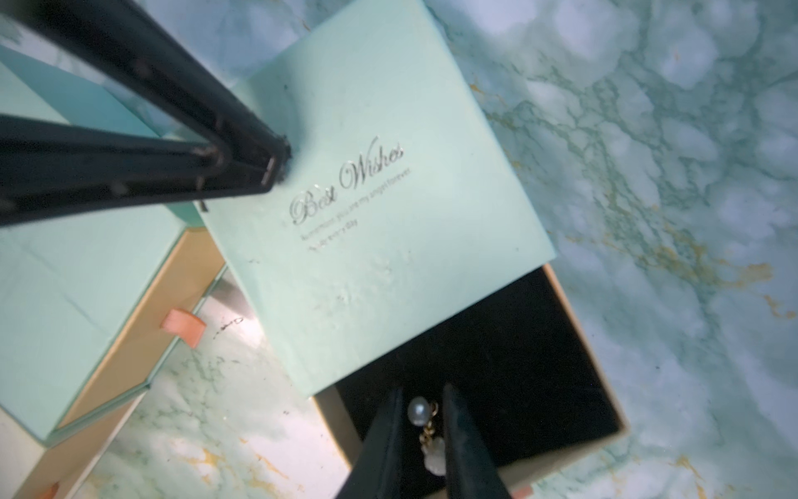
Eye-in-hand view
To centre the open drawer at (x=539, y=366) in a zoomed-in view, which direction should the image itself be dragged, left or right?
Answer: left
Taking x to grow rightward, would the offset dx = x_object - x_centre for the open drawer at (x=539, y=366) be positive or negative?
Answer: positive
